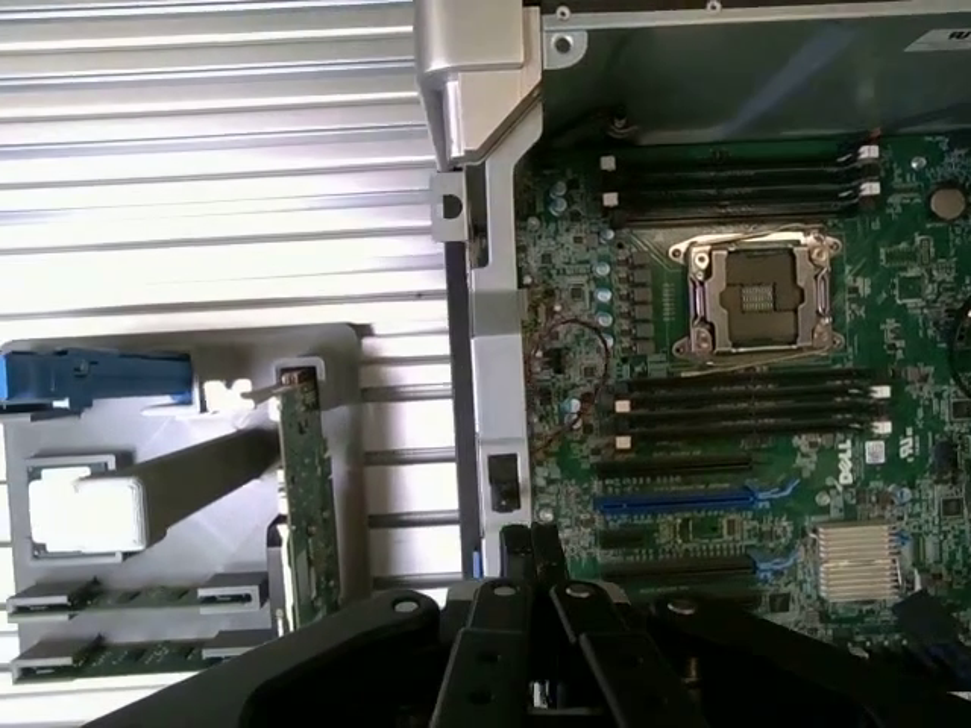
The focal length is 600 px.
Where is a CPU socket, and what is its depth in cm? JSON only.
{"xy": [756, 287], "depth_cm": 34.5}
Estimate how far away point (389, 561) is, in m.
0.369
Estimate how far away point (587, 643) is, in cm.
8.7
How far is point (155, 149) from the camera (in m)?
0.365
